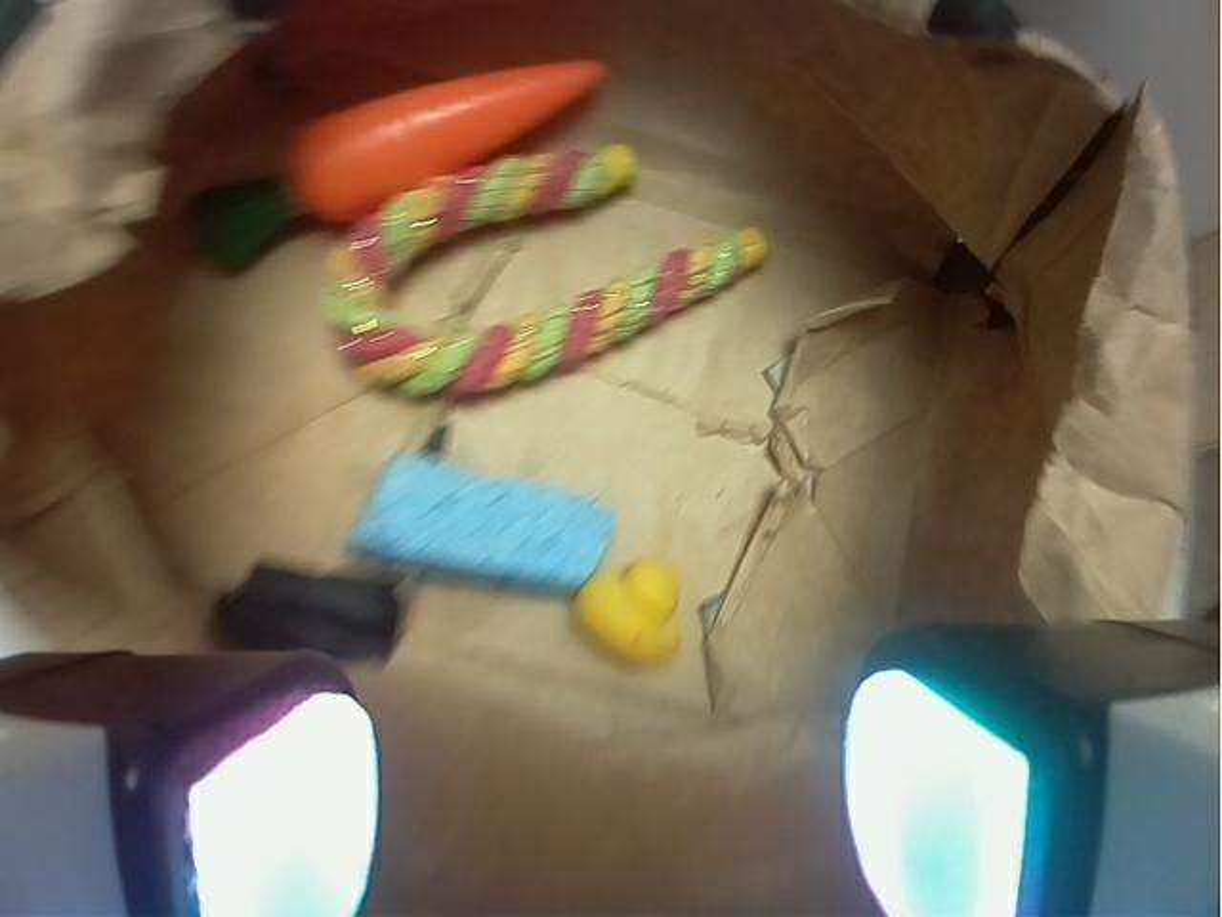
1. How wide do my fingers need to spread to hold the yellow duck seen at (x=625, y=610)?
I'd say 3 cm.
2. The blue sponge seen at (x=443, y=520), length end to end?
I'd say 7 cm.
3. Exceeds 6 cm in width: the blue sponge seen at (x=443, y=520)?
no
